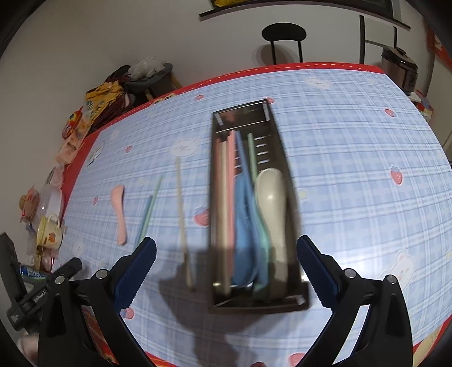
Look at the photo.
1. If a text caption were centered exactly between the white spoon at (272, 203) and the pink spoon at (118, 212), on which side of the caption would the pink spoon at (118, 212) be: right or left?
left
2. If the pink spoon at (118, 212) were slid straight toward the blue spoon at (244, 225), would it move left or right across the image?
right
